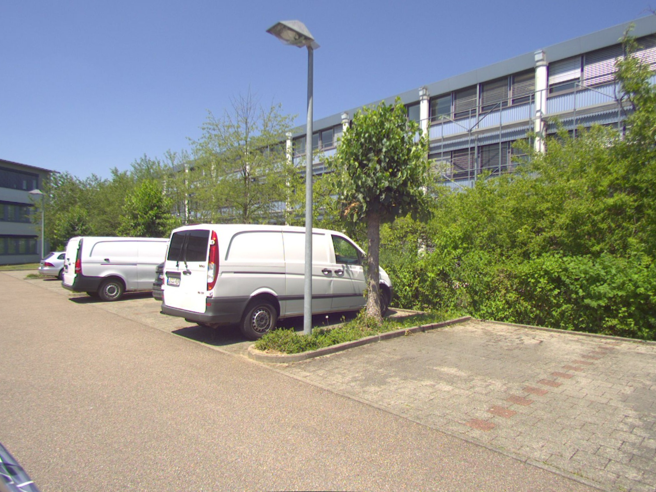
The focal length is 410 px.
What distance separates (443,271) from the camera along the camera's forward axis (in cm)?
943

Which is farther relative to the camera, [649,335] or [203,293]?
[649,335]

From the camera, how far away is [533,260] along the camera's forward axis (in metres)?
8.76

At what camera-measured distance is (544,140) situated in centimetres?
922

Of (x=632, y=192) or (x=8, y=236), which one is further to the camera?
(x=8, y=236)

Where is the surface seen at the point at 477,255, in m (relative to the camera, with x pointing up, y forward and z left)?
(-0.23, 10.11, -3.66)

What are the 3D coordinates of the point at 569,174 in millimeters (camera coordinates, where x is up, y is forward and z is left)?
(1406, 8399, -4865)

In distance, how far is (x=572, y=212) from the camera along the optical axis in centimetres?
768

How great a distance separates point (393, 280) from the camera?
9.81 metres

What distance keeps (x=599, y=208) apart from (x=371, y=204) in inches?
170

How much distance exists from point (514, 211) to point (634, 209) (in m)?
2.58

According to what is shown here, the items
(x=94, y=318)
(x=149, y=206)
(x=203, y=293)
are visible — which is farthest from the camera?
(x=149, y=206)

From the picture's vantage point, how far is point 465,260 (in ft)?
30.6

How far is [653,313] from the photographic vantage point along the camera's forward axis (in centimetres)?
678

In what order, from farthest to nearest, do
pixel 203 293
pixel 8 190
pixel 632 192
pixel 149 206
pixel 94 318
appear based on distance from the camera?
pixel 8 190, pixel 149 206, pixel 94 318, pixel 632 192, pixel 203 293

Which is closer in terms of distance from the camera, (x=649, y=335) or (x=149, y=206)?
(x=649, y=335)

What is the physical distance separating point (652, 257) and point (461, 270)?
133 inches

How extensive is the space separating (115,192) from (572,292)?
3182 centimetres

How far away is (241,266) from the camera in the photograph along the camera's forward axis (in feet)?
20.8

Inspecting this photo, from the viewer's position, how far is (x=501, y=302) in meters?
8.24

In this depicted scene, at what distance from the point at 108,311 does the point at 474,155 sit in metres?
20.6

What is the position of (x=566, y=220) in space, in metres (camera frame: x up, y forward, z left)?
(0.47, 7.87, -4.50)

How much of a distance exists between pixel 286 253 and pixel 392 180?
2.16 meters
